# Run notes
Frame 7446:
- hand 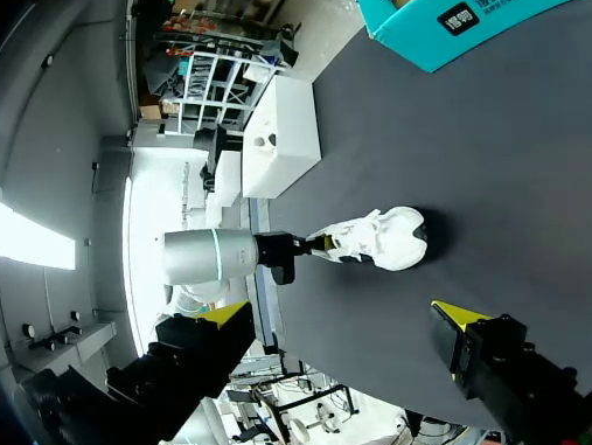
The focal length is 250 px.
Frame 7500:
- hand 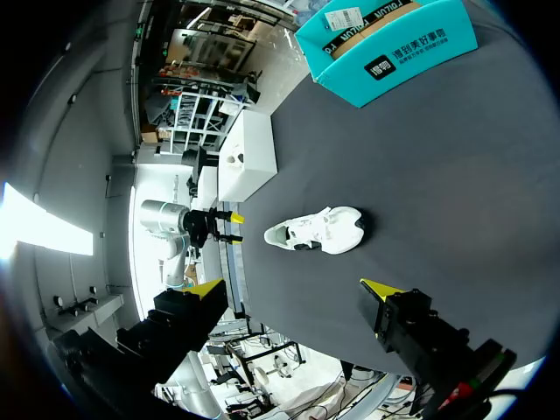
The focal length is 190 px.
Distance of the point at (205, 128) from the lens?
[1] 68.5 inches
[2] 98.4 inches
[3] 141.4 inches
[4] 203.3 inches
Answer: [3]
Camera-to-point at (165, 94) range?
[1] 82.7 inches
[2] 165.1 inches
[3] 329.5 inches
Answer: [1]
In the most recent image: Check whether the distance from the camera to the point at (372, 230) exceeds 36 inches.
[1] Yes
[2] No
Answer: [2]
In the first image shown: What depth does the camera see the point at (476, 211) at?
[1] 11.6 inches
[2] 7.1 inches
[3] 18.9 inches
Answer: [1]
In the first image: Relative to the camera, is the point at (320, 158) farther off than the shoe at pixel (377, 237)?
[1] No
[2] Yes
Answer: [2]
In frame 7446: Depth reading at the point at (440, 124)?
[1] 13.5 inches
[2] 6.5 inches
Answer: [1]
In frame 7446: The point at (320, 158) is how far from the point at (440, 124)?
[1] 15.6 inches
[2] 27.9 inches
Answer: [1]
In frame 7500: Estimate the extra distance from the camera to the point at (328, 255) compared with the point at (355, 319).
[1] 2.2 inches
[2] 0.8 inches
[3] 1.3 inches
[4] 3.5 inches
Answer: [4]
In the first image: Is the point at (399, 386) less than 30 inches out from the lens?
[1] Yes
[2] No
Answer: [1]
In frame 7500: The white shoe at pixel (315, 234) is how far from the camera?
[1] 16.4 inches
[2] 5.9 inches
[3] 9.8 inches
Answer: [1]
